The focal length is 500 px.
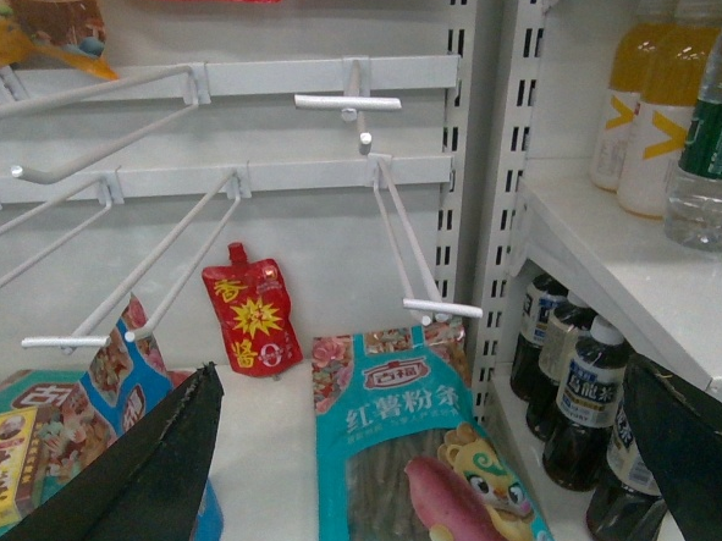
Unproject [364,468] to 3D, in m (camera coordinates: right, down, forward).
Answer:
(0.003, 0.192, 0.471)

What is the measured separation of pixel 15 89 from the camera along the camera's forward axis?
1.493ft

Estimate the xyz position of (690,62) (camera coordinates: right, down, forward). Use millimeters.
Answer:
(266, -168, 388)

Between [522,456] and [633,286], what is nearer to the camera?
[633,286]

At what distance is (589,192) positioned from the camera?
1.696 ft

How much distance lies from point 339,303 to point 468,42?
33.6cm

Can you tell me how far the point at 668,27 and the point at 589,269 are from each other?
0.744ft

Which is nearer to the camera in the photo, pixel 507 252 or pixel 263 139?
pixel 263 139

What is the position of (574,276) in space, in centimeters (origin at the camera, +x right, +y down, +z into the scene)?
(19.0, 0.6, 43.0)

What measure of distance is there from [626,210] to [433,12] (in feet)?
0.882

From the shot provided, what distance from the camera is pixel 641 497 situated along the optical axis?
0.421 metres

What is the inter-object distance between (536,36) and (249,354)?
0.486 metres

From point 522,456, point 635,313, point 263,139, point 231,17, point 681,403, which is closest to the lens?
point 681,403

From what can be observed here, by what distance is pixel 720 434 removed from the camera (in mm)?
73

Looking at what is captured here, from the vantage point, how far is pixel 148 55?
46.4 cm

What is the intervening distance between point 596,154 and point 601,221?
0.111 metres

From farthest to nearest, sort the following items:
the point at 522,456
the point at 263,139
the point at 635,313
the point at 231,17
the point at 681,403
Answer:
the point at 522,456 > the point at 263,139 > the point at 231,17 > the point at 635,313 > the point at 681,403

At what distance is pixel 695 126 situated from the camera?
1.212 feet

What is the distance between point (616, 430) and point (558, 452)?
109 millimetres

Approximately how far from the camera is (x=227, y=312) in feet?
1.984

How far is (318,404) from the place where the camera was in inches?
22.51

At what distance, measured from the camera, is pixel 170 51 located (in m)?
0.464

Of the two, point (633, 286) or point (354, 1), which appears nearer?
point (633, 286)
